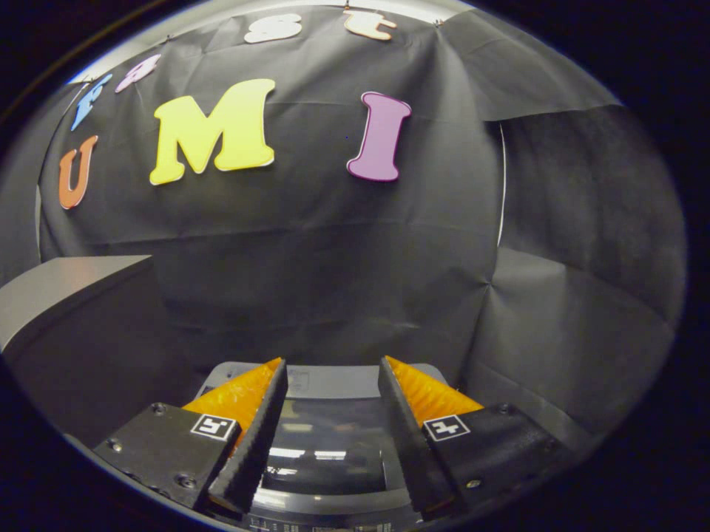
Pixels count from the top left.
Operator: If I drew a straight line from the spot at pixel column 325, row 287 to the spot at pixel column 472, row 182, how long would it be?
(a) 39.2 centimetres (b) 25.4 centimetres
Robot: (a) 39.2 centimetres
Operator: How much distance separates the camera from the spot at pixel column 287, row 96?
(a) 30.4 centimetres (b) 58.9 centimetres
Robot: (a) 30.4 centimetres
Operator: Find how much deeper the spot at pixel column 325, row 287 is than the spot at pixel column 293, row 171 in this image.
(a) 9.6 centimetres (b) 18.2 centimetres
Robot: (a) 9.6 centimetres
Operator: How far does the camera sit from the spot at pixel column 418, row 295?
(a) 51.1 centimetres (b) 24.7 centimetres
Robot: (a) 51.1 centimetres
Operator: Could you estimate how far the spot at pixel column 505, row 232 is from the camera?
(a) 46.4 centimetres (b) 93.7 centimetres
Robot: (a) 46.4 centimetres
